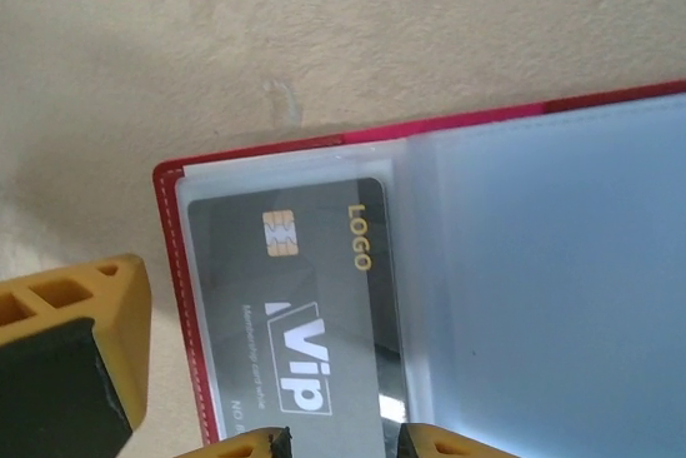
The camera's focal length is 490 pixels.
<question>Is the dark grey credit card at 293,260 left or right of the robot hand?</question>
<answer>left</answer>
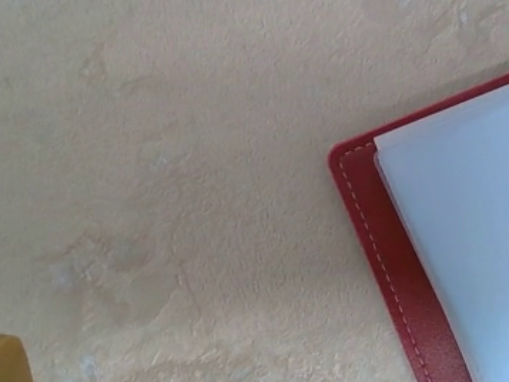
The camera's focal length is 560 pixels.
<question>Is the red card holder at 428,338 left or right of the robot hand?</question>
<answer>right</answer>
